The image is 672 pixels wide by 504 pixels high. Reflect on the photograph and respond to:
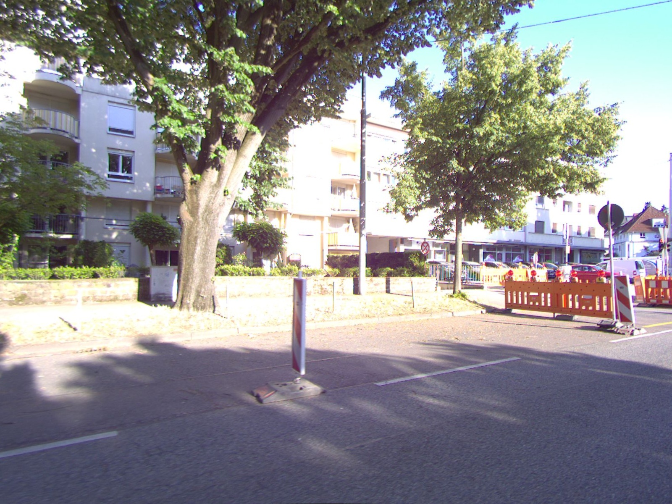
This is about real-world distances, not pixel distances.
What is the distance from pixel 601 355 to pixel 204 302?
8370 millimetres

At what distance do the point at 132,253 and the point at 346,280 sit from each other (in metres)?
15.5

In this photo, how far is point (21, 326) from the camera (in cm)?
835

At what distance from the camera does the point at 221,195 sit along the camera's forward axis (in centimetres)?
1046

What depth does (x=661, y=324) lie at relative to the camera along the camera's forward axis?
410 inches

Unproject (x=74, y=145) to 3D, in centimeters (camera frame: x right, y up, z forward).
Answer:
(-1517, 594, 2391)

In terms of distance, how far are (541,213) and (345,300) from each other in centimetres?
4240

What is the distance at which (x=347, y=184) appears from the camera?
112 ft

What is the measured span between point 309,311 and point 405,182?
1055cm

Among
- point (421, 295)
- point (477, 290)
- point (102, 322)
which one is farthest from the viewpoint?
point (477, 290)

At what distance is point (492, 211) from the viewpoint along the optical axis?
17672mm

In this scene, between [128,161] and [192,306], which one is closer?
[192,306]

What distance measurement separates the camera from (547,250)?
49.6 metres

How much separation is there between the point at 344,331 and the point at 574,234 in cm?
5222

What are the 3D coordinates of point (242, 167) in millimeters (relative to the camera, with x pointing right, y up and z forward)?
(-2466, 2129, 10889)

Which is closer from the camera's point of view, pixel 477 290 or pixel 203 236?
pixel 203 236

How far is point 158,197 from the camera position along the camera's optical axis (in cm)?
2606

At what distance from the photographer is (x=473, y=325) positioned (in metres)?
10.4

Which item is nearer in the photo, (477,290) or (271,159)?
(271,159)

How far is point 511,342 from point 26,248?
25.2 metres

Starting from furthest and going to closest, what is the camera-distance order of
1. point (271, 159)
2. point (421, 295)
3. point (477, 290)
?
point (477, 290) → point (421, 295) → point (271, 159)

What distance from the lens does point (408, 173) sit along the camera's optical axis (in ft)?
48.3

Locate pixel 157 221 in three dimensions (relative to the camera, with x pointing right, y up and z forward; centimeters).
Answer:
(-963, 158, 2220)
